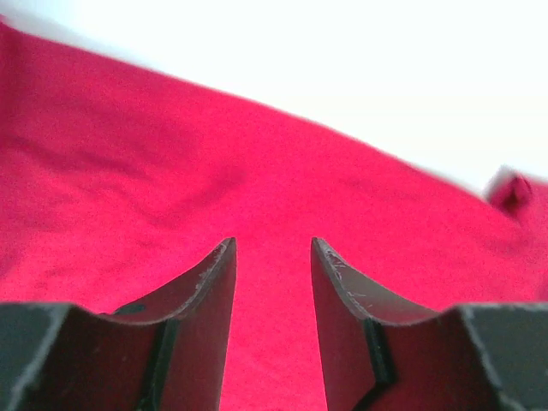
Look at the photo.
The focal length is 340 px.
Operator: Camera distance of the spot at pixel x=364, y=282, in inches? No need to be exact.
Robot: Around 4 inches.
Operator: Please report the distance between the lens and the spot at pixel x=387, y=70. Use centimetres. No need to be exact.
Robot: Around 20 centimetres.
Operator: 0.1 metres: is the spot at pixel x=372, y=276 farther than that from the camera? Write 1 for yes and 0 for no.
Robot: 1
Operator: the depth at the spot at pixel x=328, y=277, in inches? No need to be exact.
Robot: Around 4 inches.
